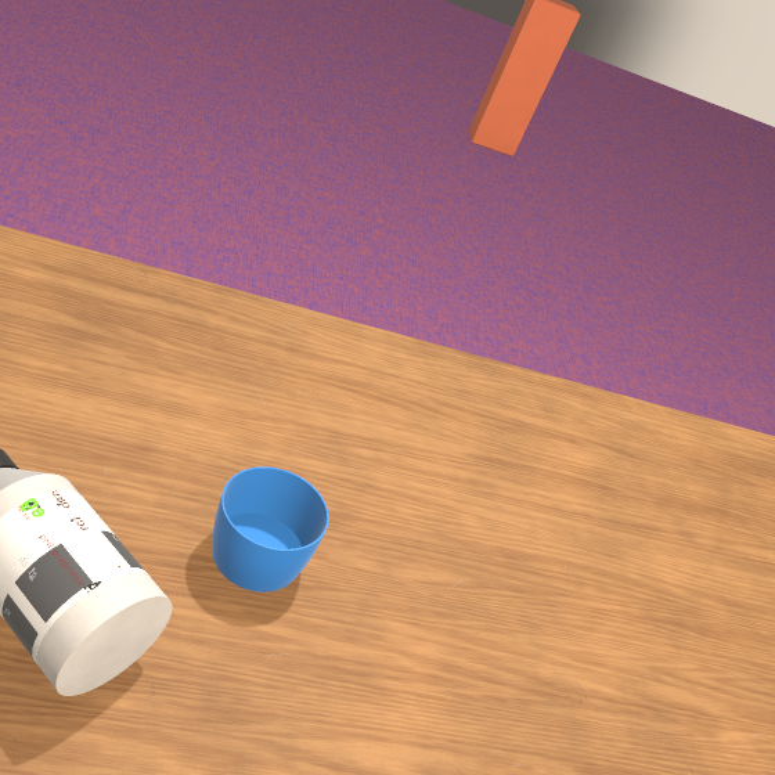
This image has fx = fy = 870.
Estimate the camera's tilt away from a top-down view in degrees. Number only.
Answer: 55
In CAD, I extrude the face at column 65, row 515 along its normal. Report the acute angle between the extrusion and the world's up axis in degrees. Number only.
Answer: 10
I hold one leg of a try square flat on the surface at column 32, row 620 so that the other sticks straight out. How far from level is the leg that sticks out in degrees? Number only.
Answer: 21
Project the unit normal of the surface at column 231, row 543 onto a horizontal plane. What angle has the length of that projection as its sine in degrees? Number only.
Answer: 87
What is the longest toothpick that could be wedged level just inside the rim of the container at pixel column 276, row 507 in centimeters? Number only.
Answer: 5.6
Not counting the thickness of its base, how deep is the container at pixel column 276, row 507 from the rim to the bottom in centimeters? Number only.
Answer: 3.4
